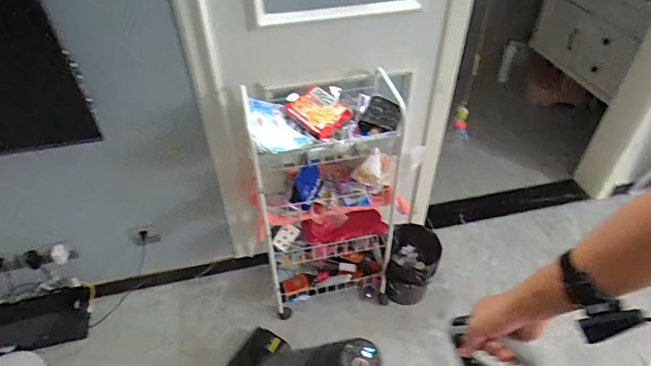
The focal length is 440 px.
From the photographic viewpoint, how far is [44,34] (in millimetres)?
1021

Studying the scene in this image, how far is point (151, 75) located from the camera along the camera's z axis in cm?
128.3

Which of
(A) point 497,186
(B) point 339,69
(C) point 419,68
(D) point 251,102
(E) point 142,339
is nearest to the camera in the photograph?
(D) point 251,102

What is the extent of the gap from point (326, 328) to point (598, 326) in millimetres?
1331

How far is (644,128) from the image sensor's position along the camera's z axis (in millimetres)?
1999

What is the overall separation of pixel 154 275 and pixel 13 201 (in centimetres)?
60.2

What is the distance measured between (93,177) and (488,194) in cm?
182.0

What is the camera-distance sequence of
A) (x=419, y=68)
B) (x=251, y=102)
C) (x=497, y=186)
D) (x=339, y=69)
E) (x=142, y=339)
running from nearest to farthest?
1. (x=251, y=102)
2. (x=339, y=69)
3. (x=419, y=68)
4. (x=142, y=339)
5. (x=497, y=186)

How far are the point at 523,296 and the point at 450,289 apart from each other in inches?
52.92

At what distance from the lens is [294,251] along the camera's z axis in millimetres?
1527

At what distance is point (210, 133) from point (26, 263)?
0.90 meters

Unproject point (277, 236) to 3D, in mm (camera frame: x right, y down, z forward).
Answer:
(-167, 187, 1525)

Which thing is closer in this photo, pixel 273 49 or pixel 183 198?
pixel 273 49

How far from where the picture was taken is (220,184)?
5.291ft

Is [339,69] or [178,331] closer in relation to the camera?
[339,69]

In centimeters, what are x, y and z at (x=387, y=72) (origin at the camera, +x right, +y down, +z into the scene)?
(19.9, -35.2, 138.8)

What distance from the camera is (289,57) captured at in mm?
1286

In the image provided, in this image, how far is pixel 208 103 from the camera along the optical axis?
1.37 metres

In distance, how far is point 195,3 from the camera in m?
1.17

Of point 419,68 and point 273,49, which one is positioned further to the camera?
point 419,68

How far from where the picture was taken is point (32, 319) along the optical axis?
1648 mm

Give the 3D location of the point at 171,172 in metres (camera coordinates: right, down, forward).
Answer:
(-0.540, -0.039, 1.532)

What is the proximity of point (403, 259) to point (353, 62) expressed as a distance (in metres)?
0.81
